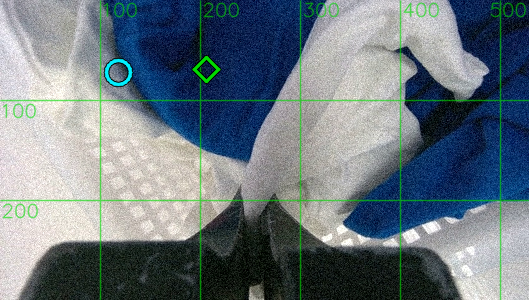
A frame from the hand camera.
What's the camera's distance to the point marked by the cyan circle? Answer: Around 6.7 inches
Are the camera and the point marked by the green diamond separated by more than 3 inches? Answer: Yes
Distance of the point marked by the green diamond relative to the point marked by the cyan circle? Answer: Around 2.2 inches
